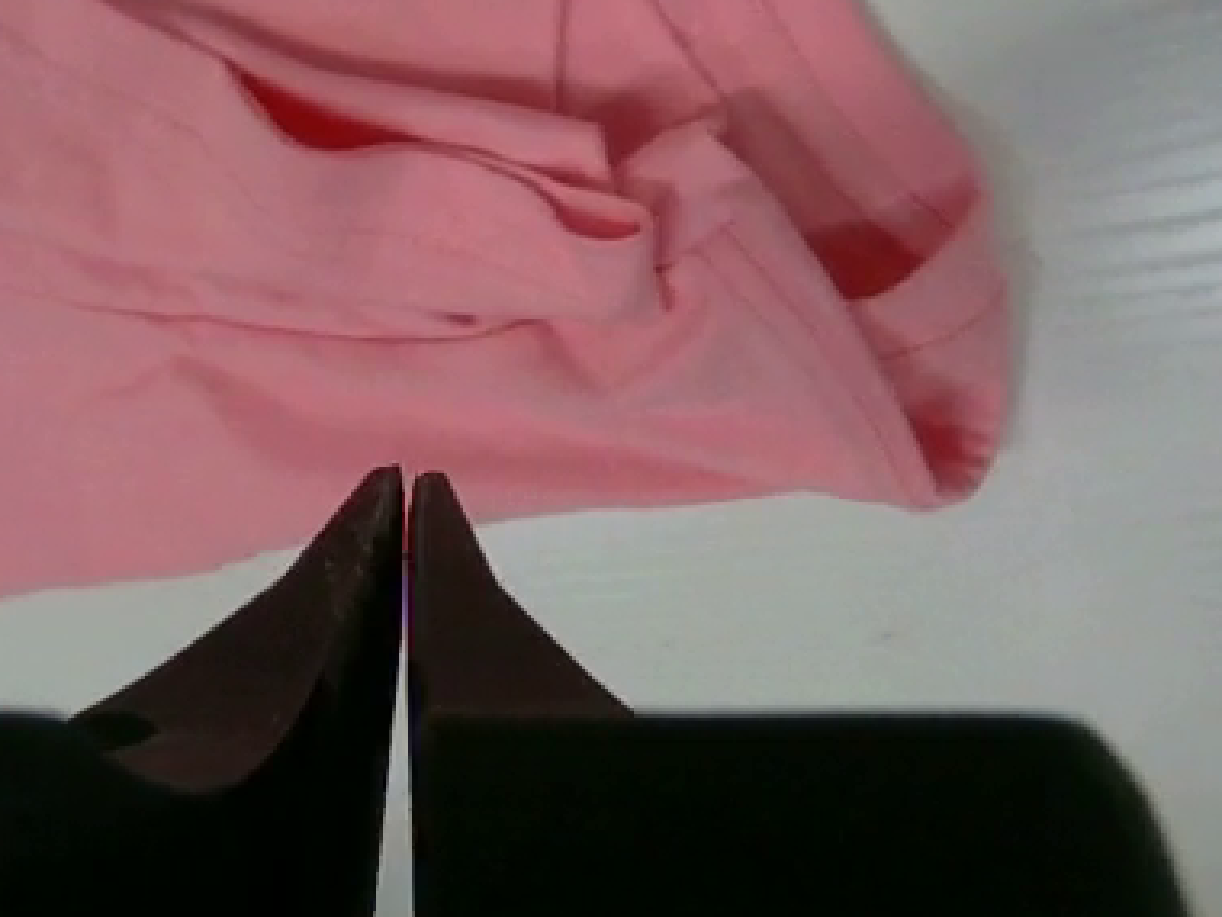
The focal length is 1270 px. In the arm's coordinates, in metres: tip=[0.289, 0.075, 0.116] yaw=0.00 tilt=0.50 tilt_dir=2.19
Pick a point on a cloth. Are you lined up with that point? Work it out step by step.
Cloth: pixel (88, 69)
Where the gripper would land: (587, 216)
Offset right in the image ≈ -0.103 m
Offset up in the image ≈ 0.018 m
Image right, in the arm's axes = (cos(yaw), sin(yaw)) = (cos(0.00), sin(0.00)) = (1.000, 0.000)
Image up, in the arm's axes = (-sin(yaw), cos(yaw)) = (0.000, 1.000)
Move = offset right · image right + offset up · image up = -0.103 · (1.000, 0.000) + 0.018 · (0.000, 1.000) = (-0.103, 0.018) m
Target = tip + move = (0.289, 0.075) + (-0.103, 0.018) = (0.186, 0.093) m
Length of the move = √((-0.103)² + 0.018²) = 0.105 m
Lined up (within 0.02 m)? 0.105 ≥ 0.02, so no
